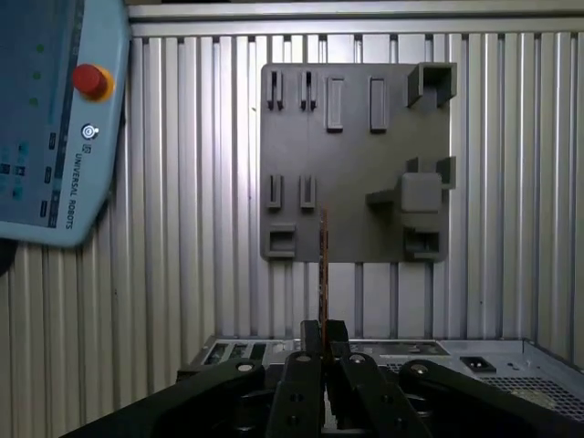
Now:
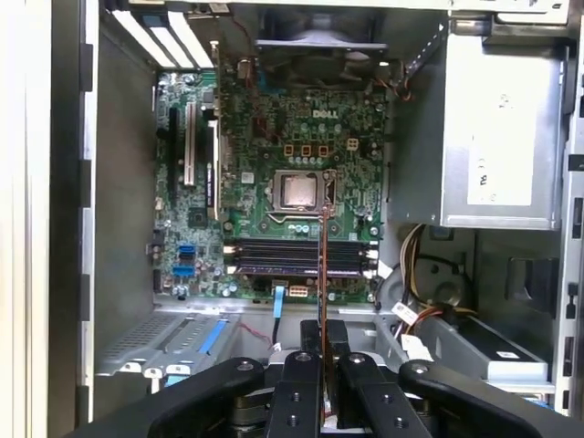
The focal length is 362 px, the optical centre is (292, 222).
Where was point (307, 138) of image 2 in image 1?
hidden
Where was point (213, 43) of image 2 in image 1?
hidden
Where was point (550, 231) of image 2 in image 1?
out of view
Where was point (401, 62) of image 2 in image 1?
hidden
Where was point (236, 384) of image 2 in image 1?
on the gripper
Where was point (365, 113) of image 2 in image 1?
hidden
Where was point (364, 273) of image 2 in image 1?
out of view
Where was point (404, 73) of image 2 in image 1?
hidden
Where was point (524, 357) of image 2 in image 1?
out of view
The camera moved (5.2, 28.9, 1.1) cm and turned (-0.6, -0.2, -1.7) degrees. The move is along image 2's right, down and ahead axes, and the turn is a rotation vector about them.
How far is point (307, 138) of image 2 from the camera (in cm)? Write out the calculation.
Match in image 1: hidden, so can't triangulate
Estimated depth ≈ 38.6 cm
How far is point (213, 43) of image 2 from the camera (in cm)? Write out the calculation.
Match in image 1: hidden, so can't triangulate
Estimated depth ≈ 31.6 cm
